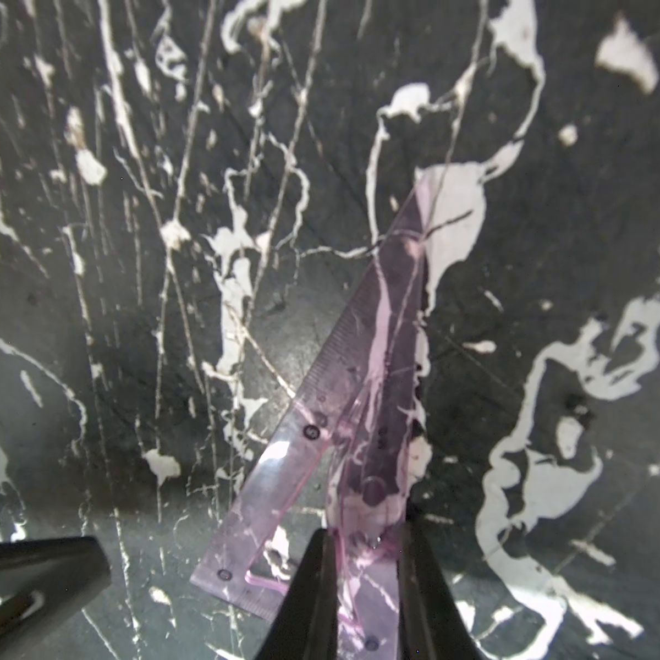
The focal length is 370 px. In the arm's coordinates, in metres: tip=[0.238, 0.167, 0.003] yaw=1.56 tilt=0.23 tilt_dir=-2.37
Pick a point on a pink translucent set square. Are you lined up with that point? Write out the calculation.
Pink translucent set square: at (369, 365)
Spot straight below the gripper: (371, 543)
Gap right in the picture: about 0.000 m
Gap up in the picture: about 0.046 m
Picture right, in the arm's axes = (cos(yaw), sin(yaw)) = (cos(1.56), sin(1.56)) = (0.011, 1.000)
Picture up, in the arm's axes = (-sin(yaw), cos(yaw)) = (-1.000, 0.011)
Move = gap right * picture right + gap up * picture up = 0.000 * (0.011, 1.000) + 0.046 * (-1.000, 0.011) = (-0.046, 0.001) m
Goal = tip + move = (0.238, 0.167) + (-0.046, 0.001) = (0.192, 0.168) m
Length of the move = sqrt((-0.046)^2 + 0.001^2) = 0.046 m
Lined up (within 0.02 m)? 0.046 >= 0.02, so no
